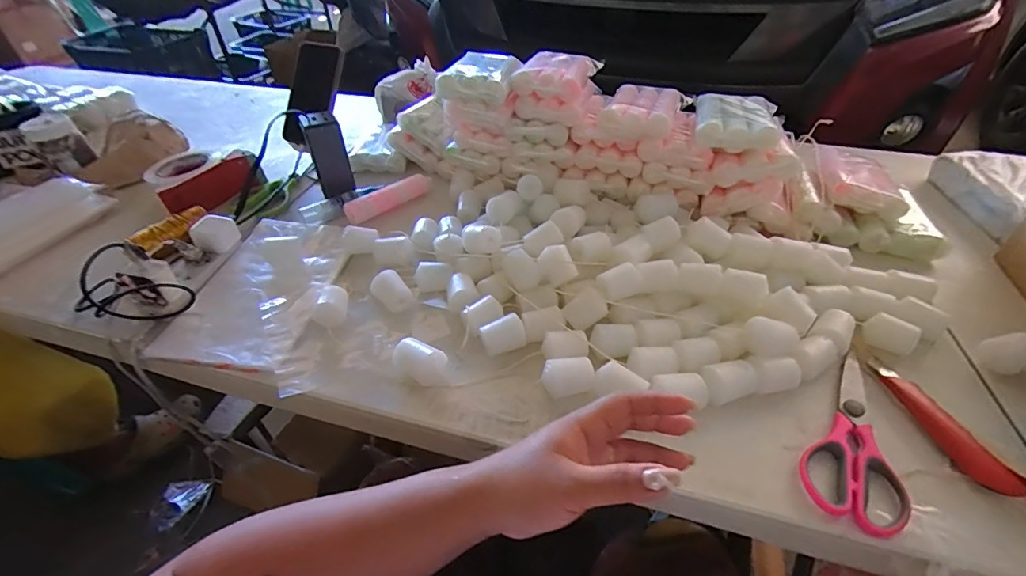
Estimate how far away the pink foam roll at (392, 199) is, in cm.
70.8
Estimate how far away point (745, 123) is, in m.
0.61
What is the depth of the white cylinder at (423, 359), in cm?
46.5
